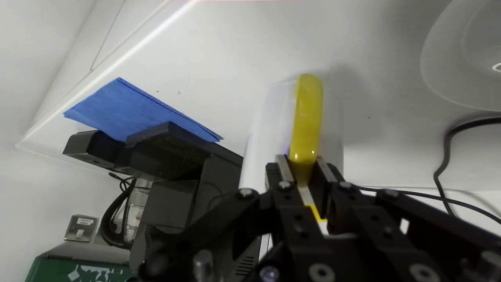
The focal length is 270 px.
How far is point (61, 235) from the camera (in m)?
0.91
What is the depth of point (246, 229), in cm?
11.3
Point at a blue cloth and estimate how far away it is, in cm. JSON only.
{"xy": [137, 108], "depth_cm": 41.8}
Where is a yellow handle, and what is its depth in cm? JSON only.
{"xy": [307, 117], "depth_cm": 16.0}
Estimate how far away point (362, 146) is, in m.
0.41
